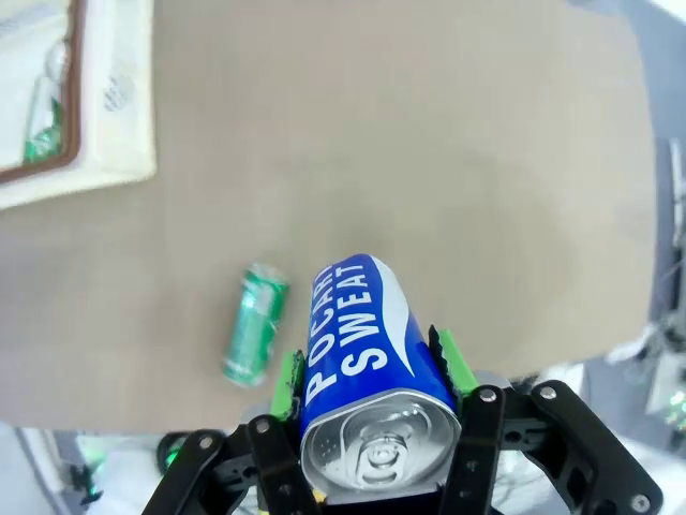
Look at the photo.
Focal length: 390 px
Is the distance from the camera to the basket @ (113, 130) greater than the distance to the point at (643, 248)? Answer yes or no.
No
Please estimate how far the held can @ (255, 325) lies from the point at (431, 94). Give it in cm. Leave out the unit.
35.5
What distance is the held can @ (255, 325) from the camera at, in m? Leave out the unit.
0.420
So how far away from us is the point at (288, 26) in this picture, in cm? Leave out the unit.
41.3
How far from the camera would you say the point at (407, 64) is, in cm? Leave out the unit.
44.6
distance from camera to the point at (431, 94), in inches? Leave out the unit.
18.0
